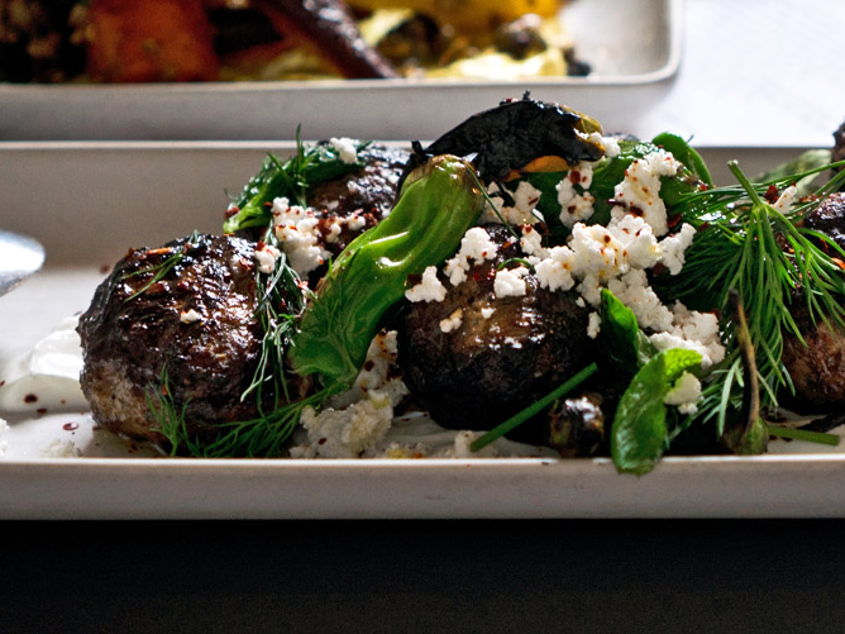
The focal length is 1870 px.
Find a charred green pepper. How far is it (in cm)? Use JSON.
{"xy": [385, 268], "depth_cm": 37.5}
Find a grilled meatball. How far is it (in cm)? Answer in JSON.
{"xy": [175, 338], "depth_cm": 37.1}
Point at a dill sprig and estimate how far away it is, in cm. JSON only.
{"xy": [783, 267], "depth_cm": 38.0}
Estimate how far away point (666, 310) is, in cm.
37.5
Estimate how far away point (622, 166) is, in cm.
39.4
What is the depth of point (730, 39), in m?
0.58
